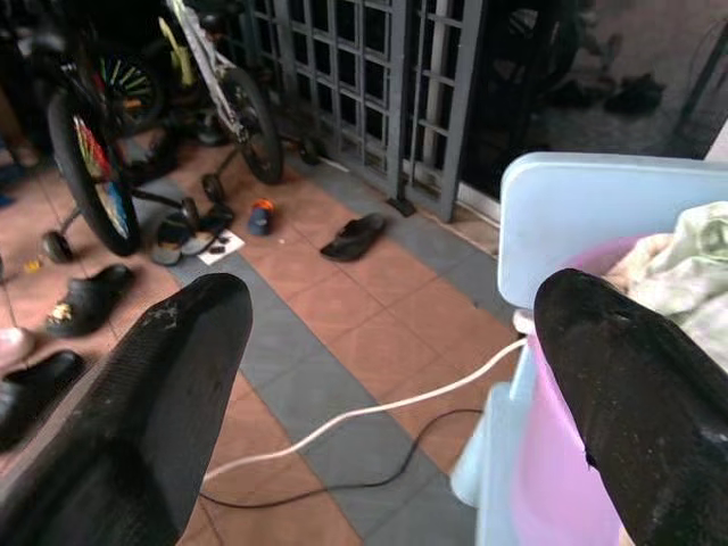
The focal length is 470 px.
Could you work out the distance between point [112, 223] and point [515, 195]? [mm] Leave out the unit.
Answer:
1034
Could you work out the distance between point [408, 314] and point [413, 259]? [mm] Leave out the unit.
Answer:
195
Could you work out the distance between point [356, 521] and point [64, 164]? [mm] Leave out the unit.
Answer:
982
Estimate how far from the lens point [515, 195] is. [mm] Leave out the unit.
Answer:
466
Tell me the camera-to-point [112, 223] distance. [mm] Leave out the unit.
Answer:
1136
